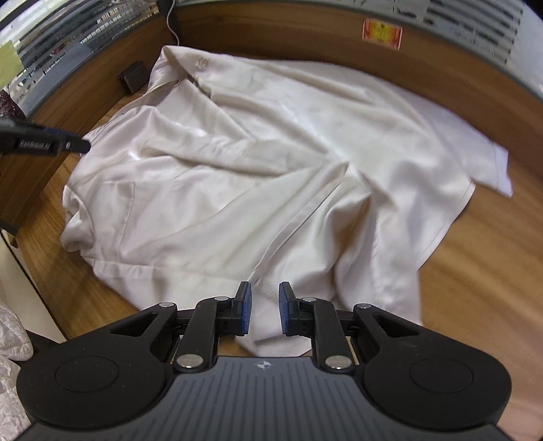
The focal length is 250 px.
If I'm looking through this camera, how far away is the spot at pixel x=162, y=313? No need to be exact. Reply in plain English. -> The camera is 7 cm from the spot at pixel x=162, y=313.
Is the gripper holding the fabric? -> No, it isn't.
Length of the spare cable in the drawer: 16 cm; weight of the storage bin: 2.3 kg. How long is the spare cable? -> 16 cm
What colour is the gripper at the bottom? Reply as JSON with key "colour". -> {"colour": "black"}
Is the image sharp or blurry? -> The image looks somewhat soft and grainy, but the main objects are clear.
